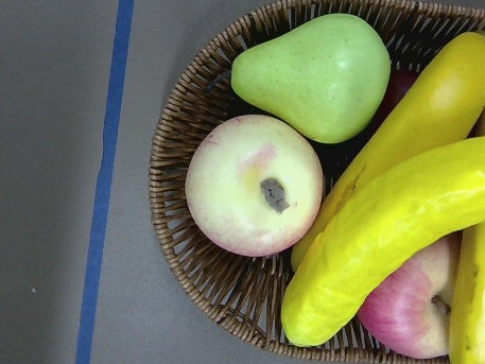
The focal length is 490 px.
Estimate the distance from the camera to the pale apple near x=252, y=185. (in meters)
0.27 m
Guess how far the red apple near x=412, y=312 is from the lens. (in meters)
0.27 m
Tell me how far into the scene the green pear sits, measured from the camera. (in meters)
0.27 m
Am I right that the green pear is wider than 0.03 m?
yes
